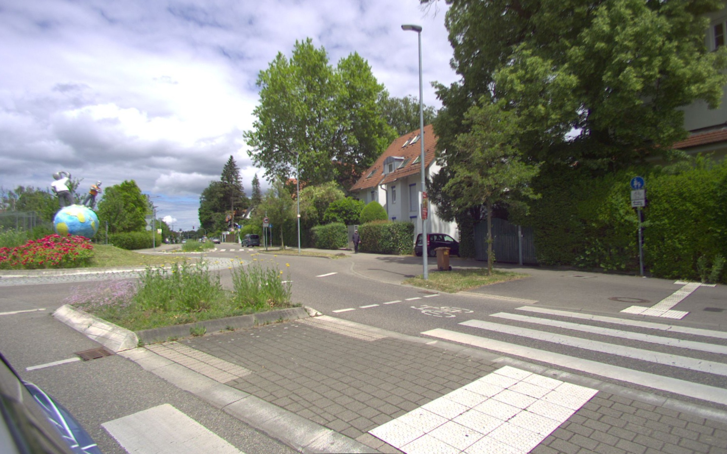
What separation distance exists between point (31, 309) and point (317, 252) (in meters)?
25.6

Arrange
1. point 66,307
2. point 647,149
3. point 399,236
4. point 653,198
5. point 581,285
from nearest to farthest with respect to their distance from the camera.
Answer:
point 66,307 → point 581,285 → point 653,198 → point 647,149 → point 399,236

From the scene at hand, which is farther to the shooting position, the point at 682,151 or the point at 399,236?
the point at 399,236

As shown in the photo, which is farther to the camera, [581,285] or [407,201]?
[407,201]

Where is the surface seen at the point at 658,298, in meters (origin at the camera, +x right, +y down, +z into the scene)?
(6.55, 1.54, 8.24)

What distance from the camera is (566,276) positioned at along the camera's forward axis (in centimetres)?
1246

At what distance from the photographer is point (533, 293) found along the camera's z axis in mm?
9252

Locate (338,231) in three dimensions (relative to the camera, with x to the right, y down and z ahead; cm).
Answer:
(-171, 51, 3390)

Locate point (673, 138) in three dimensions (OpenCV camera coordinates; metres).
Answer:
(10.14, -2.73, 12.14)

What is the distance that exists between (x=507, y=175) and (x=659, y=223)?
4922 millimetres

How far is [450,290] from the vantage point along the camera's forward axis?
386 inches

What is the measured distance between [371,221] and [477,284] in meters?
18.3

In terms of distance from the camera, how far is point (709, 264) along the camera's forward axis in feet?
35.4

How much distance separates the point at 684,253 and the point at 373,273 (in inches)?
382

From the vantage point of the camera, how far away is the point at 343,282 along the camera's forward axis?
38.4 feet

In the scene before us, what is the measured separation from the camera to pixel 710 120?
50.8ft

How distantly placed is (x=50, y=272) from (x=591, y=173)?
2098 cm

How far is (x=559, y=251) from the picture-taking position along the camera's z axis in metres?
14.9

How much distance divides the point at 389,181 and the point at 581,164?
18748 millimetres

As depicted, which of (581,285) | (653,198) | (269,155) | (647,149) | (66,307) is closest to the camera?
(66,307)

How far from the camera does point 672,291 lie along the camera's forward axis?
9090 mm

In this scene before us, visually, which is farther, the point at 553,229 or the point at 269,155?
the point at 269,155

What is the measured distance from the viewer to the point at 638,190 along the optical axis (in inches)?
490
